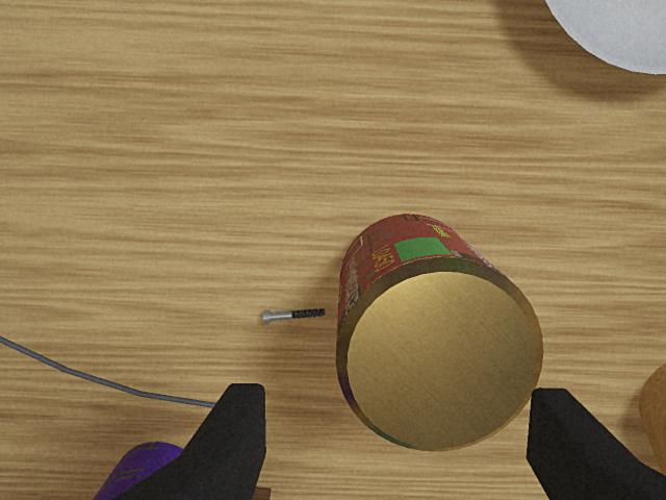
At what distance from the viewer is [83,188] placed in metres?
0.276

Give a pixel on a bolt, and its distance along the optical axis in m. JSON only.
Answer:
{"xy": [291, 315], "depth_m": 0.282}

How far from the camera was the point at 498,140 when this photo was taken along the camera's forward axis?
0.264 m

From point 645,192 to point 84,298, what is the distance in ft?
1.031

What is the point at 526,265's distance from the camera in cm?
27.8

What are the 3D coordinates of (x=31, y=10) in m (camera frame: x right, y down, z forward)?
(-0.148, -0.118, 0.258)

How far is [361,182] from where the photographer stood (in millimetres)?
271

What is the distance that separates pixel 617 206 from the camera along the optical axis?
270 mm

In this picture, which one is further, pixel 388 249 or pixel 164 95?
pixel 164 95

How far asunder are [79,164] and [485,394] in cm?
23.1

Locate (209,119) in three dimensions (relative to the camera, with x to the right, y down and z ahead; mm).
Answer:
(-64, -68, 267)

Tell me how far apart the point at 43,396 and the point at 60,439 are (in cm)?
2.9

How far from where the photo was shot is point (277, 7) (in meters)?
0.254

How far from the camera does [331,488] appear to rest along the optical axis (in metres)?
0.312

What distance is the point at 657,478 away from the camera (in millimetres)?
81

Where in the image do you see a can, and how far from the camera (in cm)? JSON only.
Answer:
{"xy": [432, 336], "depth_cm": 17.2}

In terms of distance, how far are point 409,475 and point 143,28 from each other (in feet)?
0.952

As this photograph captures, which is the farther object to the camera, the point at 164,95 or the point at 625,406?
the point at 625,406
